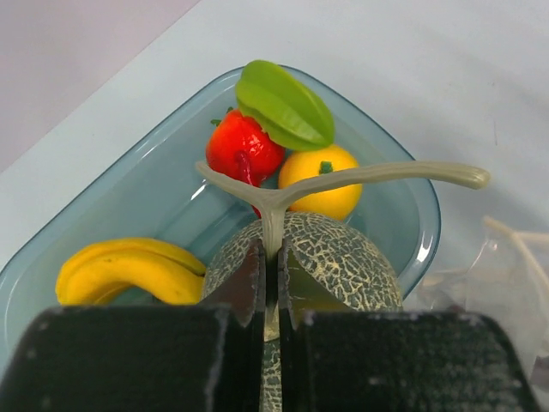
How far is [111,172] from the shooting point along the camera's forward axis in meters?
0.294

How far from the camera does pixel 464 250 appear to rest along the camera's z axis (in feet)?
1.068

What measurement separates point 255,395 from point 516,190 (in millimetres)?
371

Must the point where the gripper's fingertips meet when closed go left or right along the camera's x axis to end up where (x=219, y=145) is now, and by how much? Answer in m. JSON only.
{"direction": "left", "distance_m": 0.048}

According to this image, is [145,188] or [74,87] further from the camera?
[74,87]

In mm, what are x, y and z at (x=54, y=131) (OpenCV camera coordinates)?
(-262, -84, 390)

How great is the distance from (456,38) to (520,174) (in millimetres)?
180

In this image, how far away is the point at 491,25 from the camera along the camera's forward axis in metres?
0.399

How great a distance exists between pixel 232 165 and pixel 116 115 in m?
0.194

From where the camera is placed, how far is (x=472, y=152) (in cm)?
35.4

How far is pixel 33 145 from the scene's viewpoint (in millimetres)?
386

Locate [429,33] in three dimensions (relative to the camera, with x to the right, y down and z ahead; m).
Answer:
(0.185, -0.205, 0.402)

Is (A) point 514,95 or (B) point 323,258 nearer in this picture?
(B) point 323,258

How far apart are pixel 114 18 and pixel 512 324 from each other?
1.662 ft

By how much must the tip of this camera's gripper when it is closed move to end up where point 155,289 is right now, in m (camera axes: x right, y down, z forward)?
(-0.091, 0.048, 0.104)

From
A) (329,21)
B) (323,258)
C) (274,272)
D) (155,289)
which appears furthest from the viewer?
(329,21)

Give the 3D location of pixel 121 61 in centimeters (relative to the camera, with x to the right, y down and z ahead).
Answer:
(-18.8, -17.2, 40.3)

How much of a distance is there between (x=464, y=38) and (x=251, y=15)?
26.1cm

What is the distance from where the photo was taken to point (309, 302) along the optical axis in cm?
8.1

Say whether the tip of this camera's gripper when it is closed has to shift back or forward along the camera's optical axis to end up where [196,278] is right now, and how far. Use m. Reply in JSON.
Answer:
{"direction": "forward", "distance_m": 0.122}

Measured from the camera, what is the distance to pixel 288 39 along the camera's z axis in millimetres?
411

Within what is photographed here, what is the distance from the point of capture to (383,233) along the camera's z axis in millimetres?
322

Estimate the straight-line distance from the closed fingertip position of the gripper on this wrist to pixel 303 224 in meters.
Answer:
0.026

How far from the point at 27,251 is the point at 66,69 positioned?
201 mm

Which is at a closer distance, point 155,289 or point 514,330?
point 155,289

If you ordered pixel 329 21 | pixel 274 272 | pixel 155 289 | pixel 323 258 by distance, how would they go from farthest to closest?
pixel 329 21, pixel 155 289, pixel 323 258, pixel 274 272

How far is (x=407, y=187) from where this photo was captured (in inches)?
10.86
